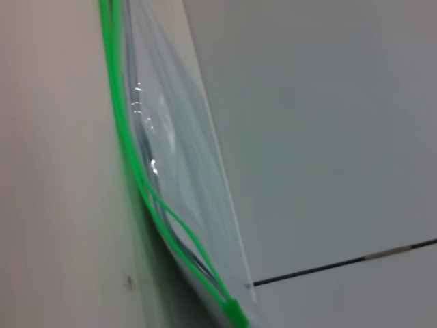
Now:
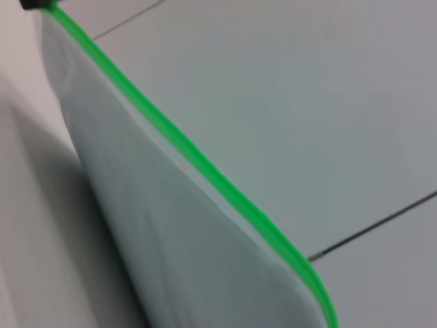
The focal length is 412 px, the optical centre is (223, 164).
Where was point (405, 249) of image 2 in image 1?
out of view
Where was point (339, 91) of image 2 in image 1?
out of view
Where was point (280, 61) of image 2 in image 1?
[403, 35]
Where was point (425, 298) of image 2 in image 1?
out of view
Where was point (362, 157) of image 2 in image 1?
out of view
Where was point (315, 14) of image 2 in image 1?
out of view
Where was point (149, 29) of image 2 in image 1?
out of view
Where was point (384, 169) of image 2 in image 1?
out of view
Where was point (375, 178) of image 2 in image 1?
out of view
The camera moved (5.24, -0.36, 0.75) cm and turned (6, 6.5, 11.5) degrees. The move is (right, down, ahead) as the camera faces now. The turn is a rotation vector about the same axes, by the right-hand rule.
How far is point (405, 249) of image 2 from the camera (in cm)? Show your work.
Match in image 1: out of view, so can't triangulate
Depth ≈ 39.5 cm
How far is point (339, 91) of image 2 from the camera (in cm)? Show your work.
Match in image 1: out of view, so can't triangulate
Depth ≈ 46.9 cm
